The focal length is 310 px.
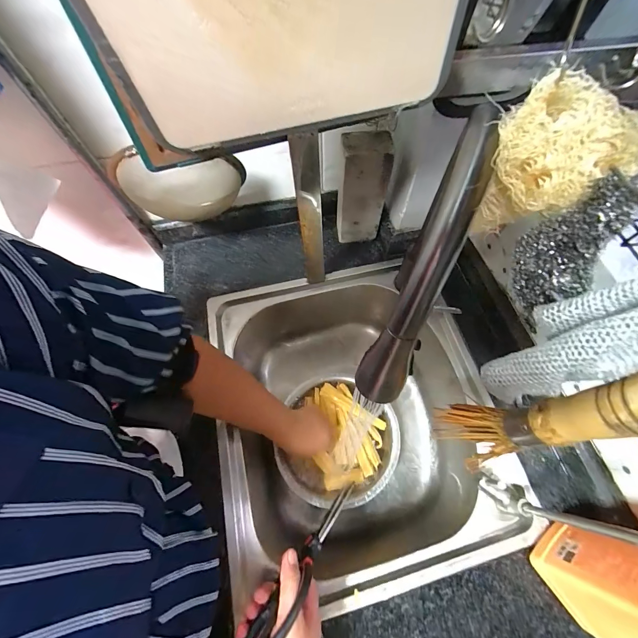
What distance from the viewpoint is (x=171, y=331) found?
0.314 metres

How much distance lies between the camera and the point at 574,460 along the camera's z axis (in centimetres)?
42.1

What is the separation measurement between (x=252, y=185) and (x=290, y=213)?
87 mm

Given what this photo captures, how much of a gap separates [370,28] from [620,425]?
0.280 meters

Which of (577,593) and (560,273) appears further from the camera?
(577,593)

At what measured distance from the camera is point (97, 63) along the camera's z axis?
7.80 inches

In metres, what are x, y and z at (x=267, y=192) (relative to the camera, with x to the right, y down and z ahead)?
(-0.092, -0.230, 0.553)

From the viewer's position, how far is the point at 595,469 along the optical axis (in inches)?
15.22

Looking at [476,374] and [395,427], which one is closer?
[476,374]

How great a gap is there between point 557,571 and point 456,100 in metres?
0.514

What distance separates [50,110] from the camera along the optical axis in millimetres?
362

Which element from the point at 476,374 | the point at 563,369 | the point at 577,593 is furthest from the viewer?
the point at 476,374

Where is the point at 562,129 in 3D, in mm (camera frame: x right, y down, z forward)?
(142, -111, 165)

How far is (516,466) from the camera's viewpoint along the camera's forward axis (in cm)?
43.6

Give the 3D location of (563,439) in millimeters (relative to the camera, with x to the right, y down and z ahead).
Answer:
(153, 74, 187)

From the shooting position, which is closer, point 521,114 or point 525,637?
point 521,114

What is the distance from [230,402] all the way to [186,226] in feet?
1.113

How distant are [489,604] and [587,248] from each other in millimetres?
440

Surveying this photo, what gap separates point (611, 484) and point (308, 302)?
0.523 m

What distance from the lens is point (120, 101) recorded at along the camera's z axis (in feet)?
0.728

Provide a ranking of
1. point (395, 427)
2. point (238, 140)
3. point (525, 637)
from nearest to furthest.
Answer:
1. point (238, 140)
2. point (525, 637)
3. point (395, 427)

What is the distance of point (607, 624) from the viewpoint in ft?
0.997

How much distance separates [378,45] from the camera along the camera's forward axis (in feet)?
0.714
